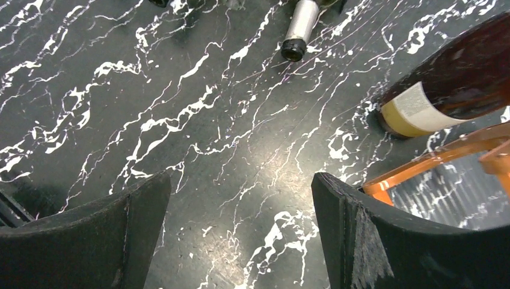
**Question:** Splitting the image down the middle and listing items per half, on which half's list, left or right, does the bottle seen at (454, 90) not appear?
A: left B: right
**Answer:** A

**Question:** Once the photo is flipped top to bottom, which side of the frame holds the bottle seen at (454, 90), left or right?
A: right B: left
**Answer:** A

